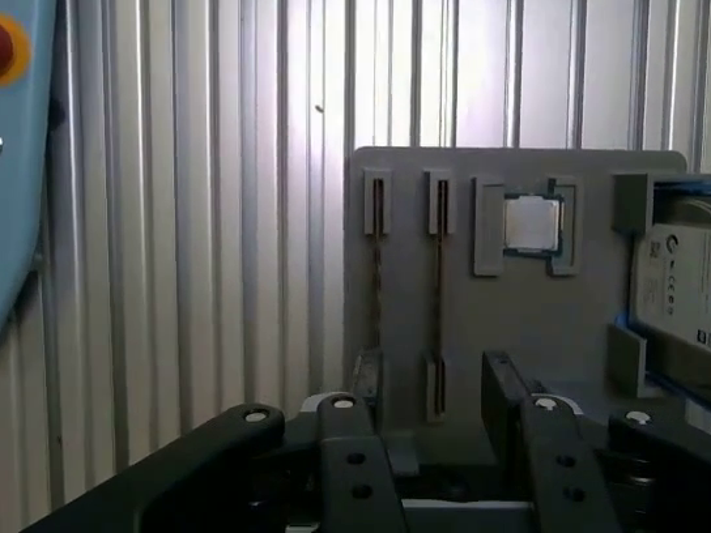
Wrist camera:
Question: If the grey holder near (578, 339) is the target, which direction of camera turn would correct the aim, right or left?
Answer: right

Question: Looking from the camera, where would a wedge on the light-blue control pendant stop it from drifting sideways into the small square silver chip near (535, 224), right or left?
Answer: right

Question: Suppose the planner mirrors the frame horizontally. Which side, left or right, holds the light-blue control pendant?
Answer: right

